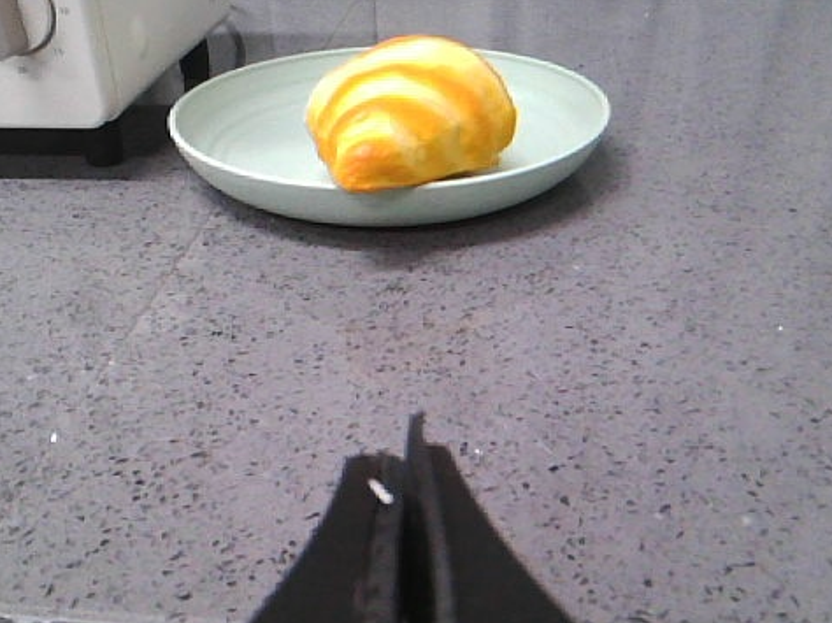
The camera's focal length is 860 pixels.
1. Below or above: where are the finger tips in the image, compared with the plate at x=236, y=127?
Below.
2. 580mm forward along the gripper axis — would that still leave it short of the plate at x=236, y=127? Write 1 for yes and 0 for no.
0
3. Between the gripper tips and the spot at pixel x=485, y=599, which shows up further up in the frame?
The gripper tips.
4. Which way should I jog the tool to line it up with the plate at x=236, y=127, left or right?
Left.
